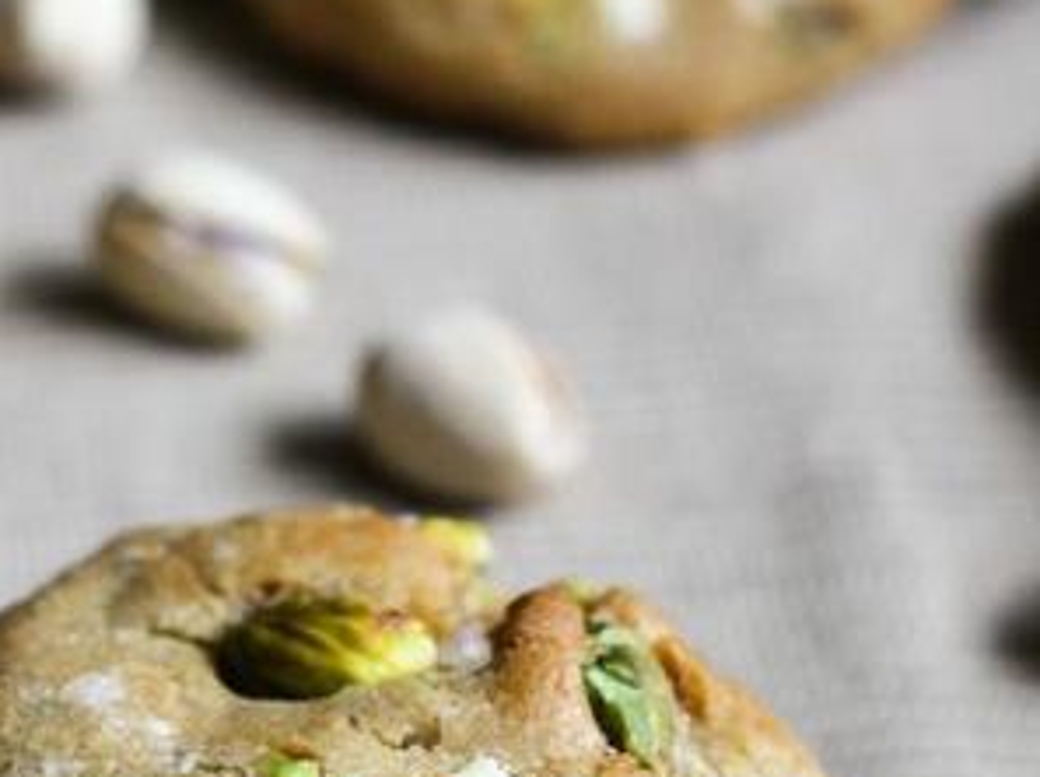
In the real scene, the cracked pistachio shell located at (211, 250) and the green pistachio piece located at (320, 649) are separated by eight centimetres, point to point.
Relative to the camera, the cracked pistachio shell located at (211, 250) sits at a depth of forty centimetres.
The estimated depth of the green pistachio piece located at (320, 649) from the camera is thirty-three centimetres.
